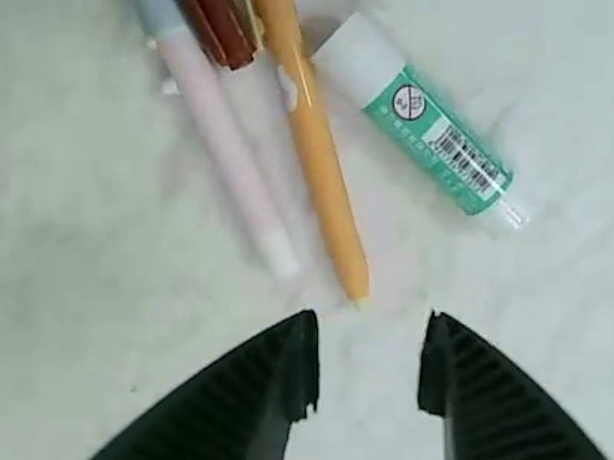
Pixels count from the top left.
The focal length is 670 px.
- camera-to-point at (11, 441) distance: 0.236 m.
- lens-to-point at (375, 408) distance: 0.240 m.
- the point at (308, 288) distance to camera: 0.229 m.
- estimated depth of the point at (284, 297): 0.229 m.
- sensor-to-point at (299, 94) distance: 0.207 m.
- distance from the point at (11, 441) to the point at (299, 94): 0.151 m.
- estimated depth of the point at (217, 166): 0.217 m.
